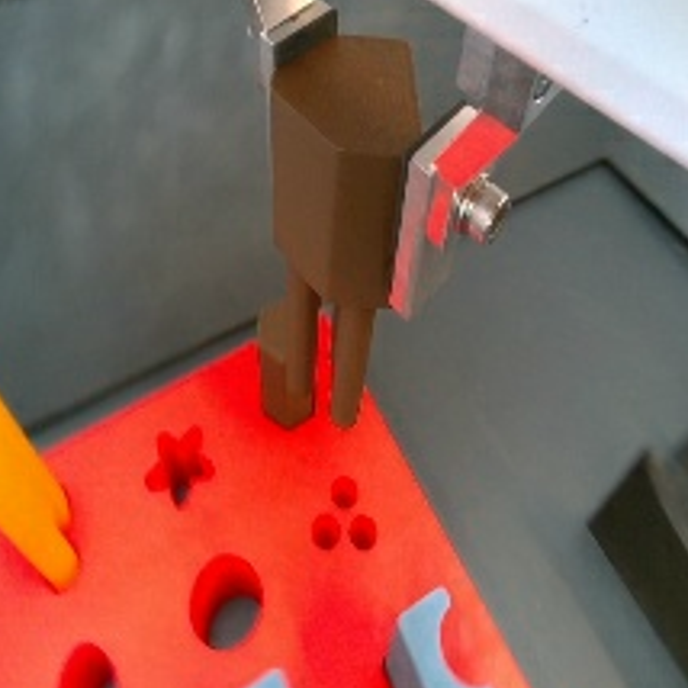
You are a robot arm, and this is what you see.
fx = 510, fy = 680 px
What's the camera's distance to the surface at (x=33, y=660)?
23.4 centimetres
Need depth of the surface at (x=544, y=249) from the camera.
45.2 centimetres
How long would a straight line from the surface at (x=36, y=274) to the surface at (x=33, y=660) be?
18.7 centimetres
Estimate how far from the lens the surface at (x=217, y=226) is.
37.3 centimetres
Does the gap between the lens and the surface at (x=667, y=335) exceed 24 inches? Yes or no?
no
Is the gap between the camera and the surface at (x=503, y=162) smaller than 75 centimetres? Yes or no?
yes
